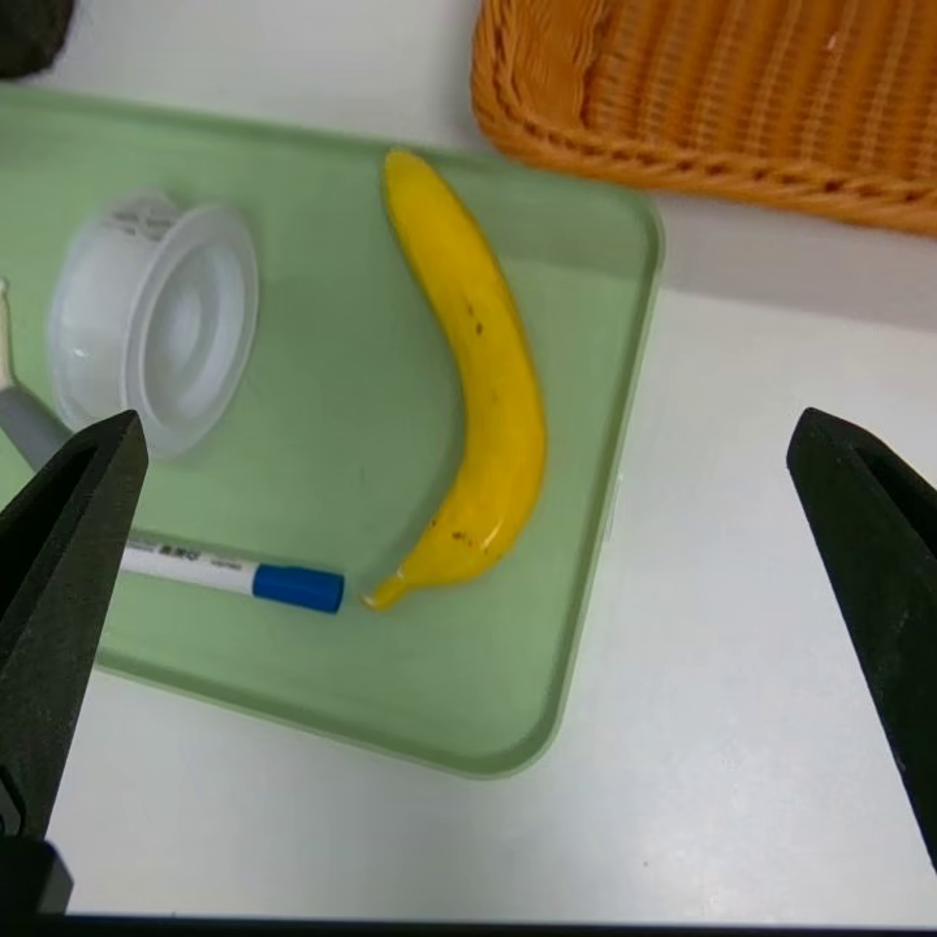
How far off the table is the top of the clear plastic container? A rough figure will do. Approximately 4 inches
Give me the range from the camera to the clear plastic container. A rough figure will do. Approximately 13 inches
